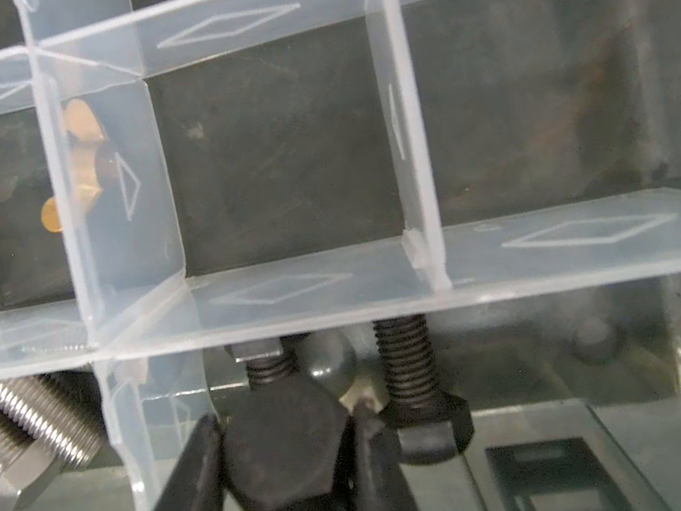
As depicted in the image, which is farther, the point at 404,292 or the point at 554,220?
the point at 554,220

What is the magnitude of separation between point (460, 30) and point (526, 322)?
0.274 ft

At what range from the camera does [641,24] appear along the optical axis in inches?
5.22

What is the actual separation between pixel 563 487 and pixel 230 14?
13.8cm

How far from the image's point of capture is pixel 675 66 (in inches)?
5.25

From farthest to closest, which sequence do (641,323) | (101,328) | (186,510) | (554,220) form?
1. (641,323)
2. (554,220)
3. (101,328)
4. (186,510)

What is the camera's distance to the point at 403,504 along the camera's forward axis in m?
0.078

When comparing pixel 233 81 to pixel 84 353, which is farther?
pixel 233 81

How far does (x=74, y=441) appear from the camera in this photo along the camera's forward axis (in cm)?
14.9

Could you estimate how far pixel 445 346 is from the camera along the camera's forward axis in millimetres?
155

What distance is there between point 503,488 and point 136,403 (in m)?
0.098

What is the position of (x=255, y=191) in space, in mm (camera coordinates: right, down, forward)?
(-27, -20, 143)

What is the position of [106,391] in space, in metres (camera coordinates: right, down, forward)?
(-0.052, 0.027, 0.099)

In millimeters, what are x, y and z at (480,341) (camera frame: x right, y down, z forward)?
(41, 23, 154)

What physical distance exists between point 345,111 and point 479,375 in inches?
3.40

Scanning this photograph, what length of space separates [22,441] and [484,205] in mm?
167

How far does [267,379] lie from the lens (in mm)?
135

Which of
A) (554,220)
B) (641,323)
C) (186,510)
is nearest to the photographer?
(186,510)

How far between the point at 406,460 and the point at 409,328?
1.31 inches

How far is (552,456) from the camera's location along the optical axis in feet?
0.477

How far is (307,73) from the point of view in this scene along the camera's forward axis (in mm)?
136

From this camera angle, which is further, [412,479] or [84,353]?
[412,479]

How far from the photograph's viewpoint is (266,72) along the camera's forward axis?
13.5cm
